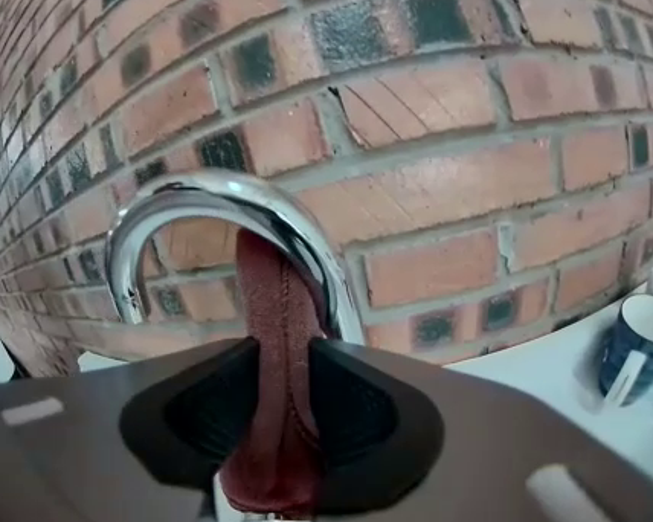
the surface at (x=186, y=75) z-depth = 12.7 cm
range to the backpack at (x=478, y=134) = not in the image
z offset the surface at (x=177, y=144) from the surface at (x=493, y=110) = 2.1 cm
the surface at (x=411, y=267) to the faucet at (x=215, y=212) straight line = 15.1 cm
